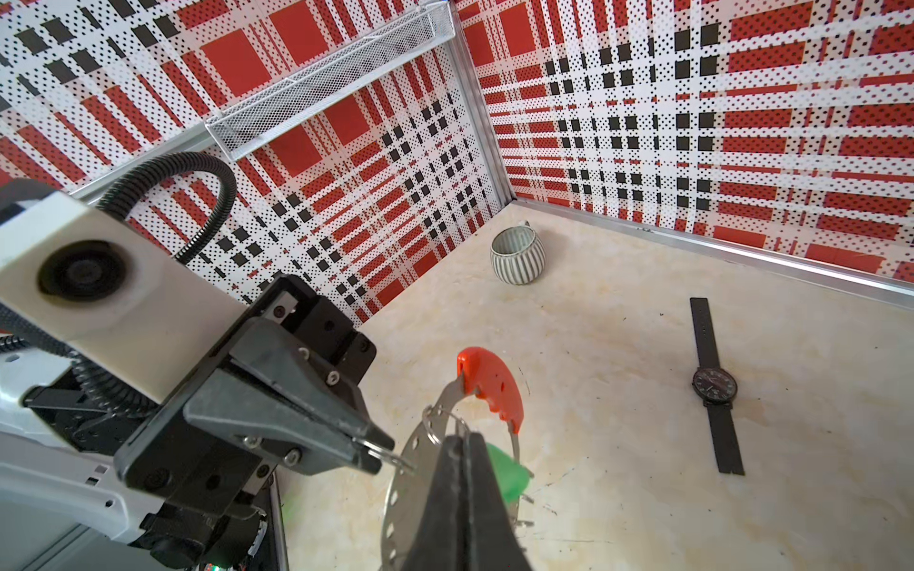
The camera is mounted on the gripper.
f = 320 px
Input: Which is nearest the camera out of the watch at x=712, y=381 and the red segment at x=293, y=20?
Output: the watch
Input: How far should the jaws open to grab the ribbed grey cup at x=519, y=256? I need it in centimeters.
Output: ~9.5 cm
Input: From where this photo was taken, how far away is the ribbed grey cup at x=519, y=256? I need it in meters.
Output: ~0.561 m
